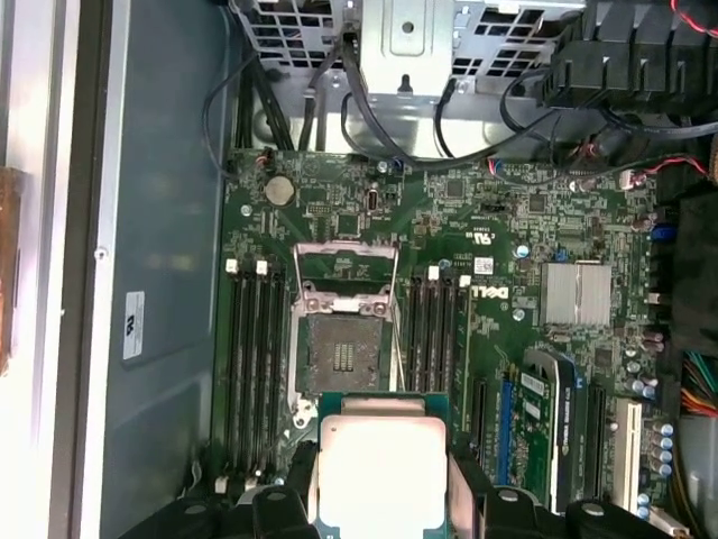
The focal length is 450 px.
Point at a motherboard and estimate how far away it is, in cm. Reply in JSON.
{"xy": [475, 285], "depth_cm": 31.3}
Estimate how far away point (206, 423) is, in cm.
31.1
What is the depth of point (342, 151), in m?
0.329
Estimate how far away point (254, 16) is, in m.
0.261
